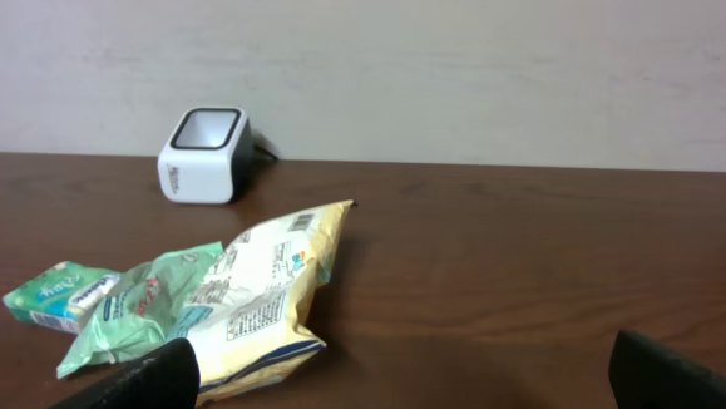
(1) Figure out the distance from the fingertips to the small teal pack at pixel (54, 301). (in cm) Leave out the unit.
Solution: 33.5
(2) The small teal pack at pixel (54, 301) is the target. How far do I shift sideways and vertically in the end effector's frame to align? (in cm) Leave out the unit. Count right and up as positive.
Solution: -26.0, -11.0
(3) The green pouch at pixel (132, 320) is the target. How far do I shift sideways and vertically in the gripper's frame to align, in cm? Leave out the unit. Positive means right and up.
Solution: -18.1, -10.4
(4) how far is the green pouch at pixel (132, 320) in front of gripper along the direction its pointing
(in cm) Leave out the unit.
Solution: 15.1
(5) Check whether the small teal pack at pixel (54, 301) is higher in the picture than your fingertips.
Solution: yes
